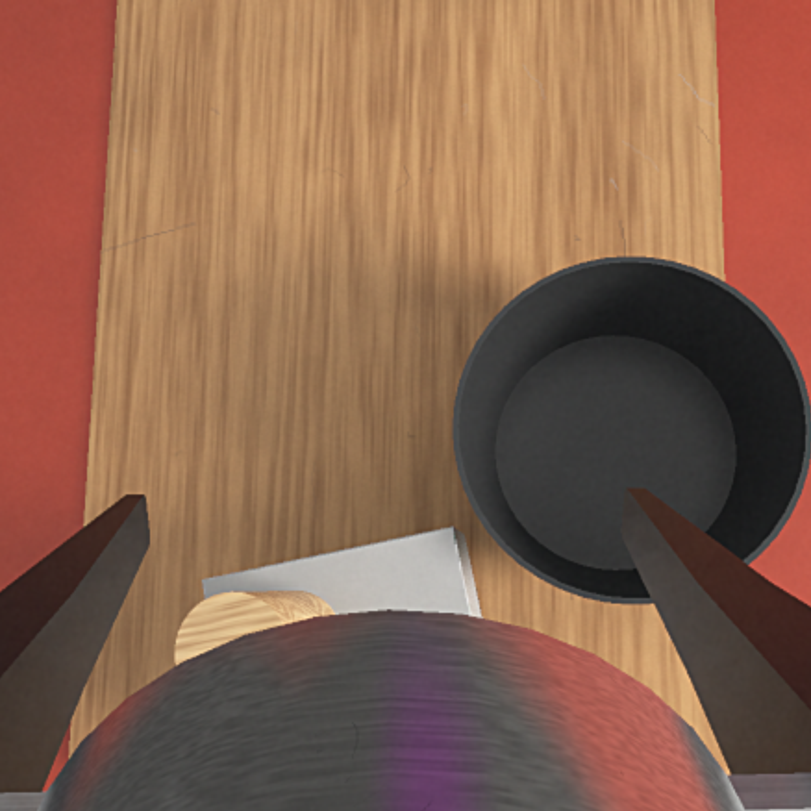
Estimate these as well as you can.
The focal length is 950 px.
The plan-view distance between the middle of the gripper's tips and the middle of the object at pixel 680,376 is 6.3 cm.
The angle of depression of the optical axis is 77 degrees.
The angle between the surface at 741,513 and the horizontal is 77 degrees.
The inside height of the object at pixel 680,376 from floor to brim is 5.1 cm.
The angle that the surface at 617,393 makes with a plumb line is 90 degrees.
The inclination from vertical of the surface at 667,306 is 11 degrees.
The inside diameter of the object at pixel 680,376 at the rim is 9.8 cm.
